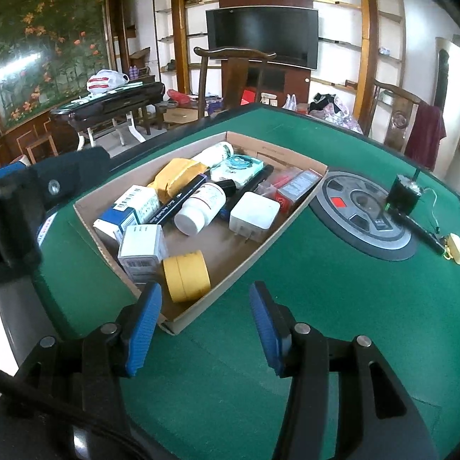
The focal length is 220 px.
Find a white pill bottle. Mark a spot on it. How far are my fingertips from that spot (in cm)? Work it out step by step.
Where the fingertips would meet: at (206, 293), depth ≈ 12.9 cm
White pill bottle: at (200, 208), depth ≈ 21.8 cm
Ahead = object depth − fingertip depth = 21.8 − 12.9 = 8.9 cm
Right of the fingertips ≈ -0.5 cm
Down from the fingertips ≈ -6.1 cm
Total distance = √(ahead² + right² + down²) = √(8.9² + (-0.5)² + (-6.1)²) = 10.8 cm
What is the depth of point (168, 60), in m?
2.154
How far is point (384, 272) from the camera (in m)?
0.185
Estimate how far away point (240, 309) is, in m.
0.175
